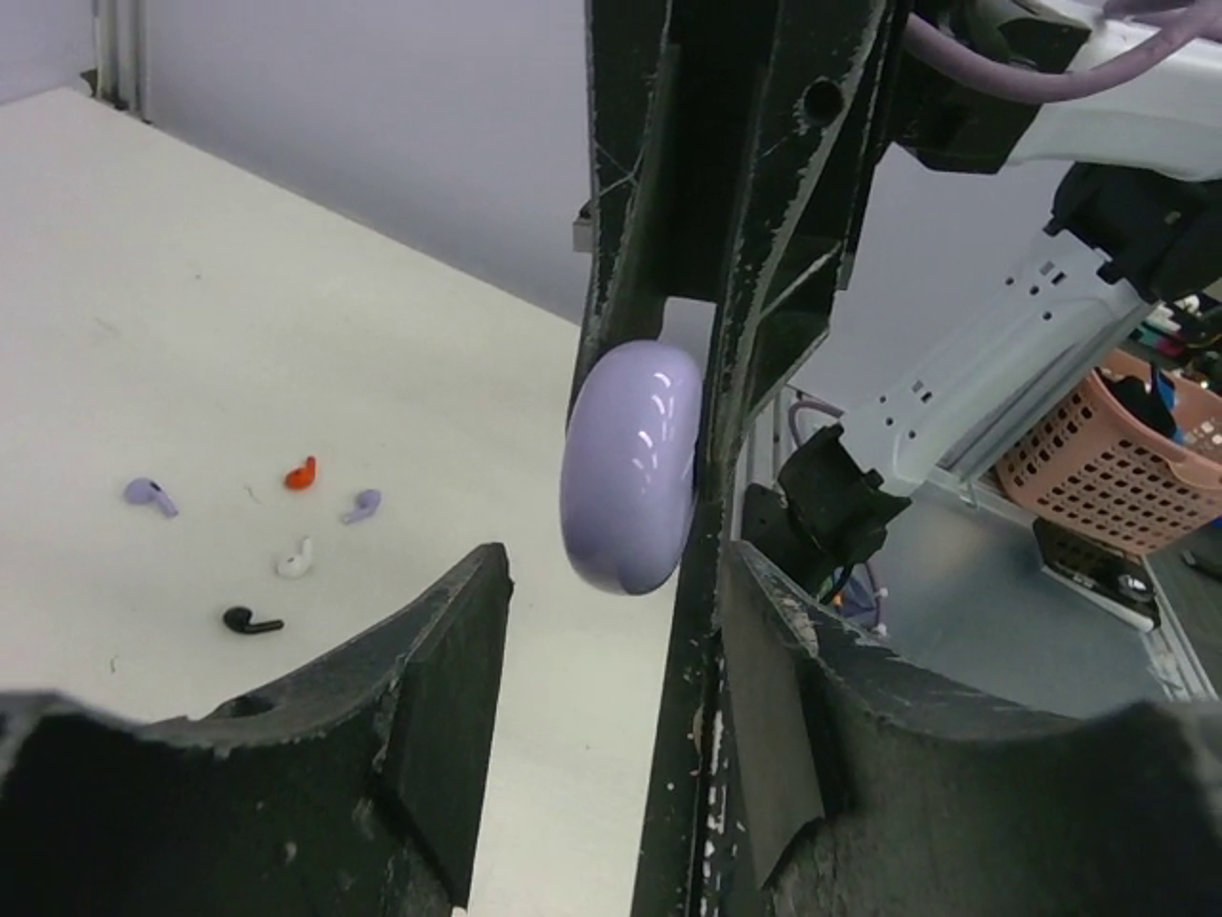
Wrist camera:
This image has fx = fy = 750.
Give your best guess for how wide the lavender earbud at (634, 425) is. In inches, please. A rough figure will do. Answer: 1 in
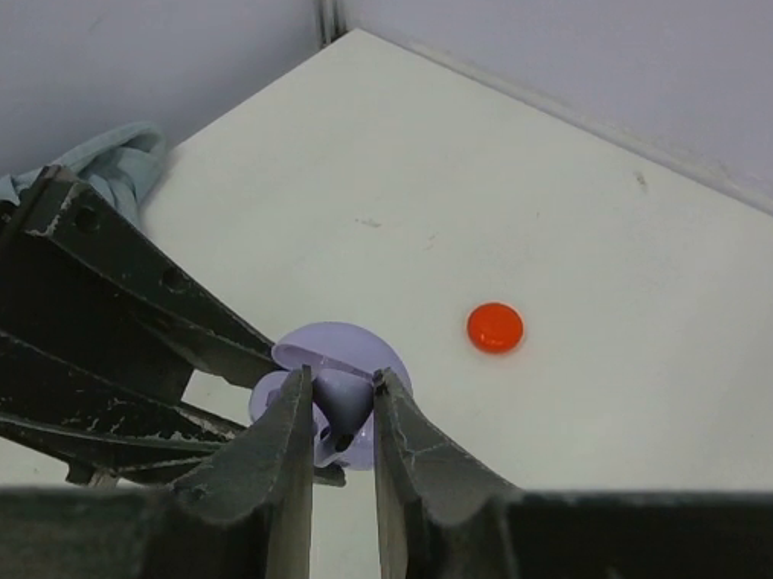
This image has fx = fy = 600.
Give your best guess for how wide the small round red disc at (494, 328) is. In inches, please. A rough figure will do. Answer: 2 in
